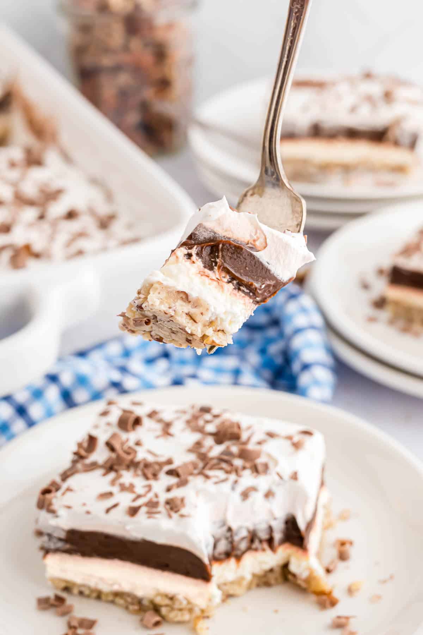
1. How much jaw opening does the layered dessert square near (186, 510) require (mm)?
About 66 millimetres.
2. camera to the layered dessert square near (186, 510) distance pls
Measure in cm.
About 36.2 centimetres.
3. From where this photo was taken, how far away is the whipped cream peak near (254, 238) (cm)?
About 32.9 centimetres.
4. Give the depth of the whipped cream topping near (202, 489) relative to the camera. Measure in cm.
About 36.8 centimetres.
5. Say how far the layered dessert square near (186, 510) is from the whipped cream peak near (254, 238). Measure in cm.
About 8.8 centimetres.
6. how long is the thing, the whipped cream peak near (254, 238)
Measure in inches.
About 1.3 inches.
